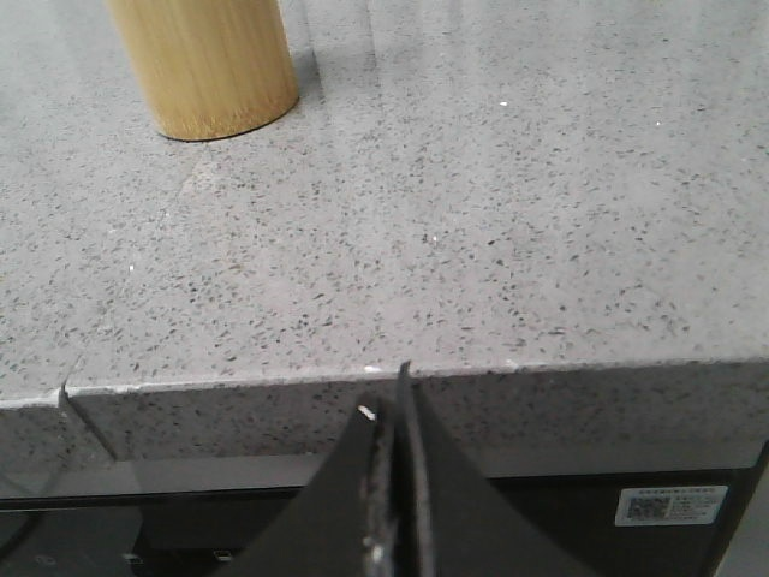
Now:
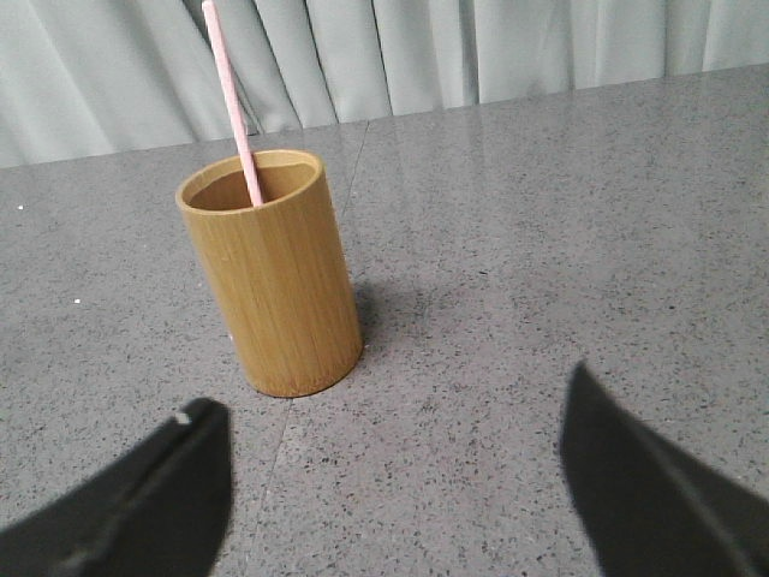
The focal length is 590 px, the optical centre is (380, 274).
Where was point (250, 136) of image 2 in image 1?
out of view
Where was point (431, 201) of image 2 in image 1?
out of view
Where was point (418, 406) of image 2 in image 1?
[358, 137]
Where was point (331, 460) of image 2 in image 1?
[247, 185]
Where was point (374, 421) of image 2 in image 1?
[303, 152]
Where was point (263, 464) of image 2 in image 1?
[165, 193]
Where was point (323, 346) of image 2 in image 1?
[242, 66]
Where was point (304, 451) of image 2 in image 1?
[216, 180]
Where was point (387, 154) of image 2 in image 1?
out of view
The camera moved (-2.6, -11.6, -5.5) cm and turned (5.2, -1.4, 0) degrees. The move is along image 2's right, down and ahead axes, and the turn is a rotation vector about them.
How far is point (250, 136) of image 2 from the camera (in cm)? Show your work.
Match in image 1: out of view, so can't triangulate
Estimated depth ≈ 78.0 cm
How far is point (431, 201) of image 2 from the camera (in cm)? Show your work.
Match in image 1: out of view, so can't triangulate
Estimated depth ≈ 55.0 cm
